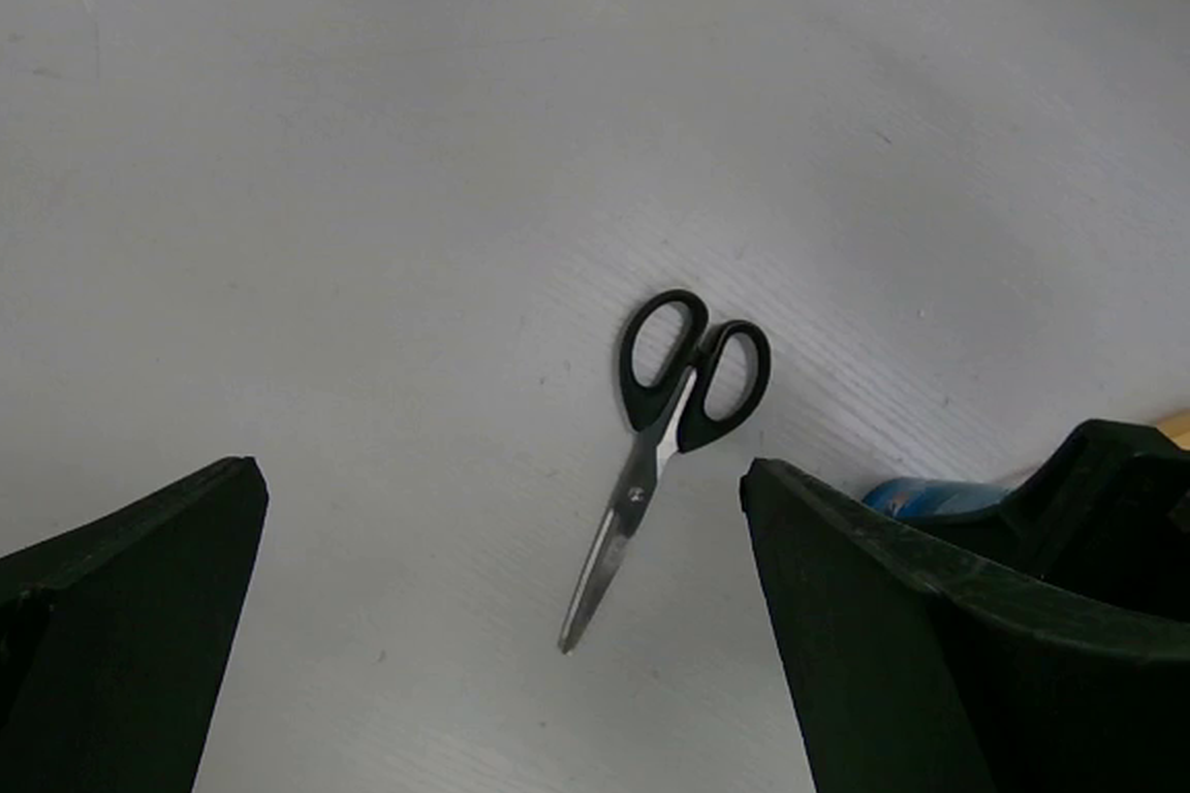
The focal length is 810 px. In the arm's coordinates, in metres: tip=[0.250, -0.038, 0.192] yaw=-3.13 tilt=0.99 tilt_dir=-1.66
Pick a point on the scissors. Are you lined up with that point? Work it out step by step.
Scissors: at (664, 407)
Going straight down, the gripper lands at: (456, 467)
Offset right in the image ≈ 0.084 m
Offset up in the image ≈ 0.024 m
Image right, in the arm's axes = (cos(yaw), sin(yaw)) = (cos(-3.13), sin(-3.13)) = (-1.000, -0.012)
Image up, in the arm's axes = (-sin(yaw), cos(yaw)) = (0.012, -1.000)
Move = offset right · image right + offset up · image up = 0.084 · (-1.000, -0.012) + 0.024 · (0.012, -1.000) = (-0.084, -0.025) m
Goal = tip + move = (0.250, -0.038) + (-0.084, -0.025) = (0.166, -0.063) m
Length of the move = √((-0.084)² + (-0.025)²) = 0.088 m
Lined up (within 0.02 m)? 0.088 ≥ 0.02, so no
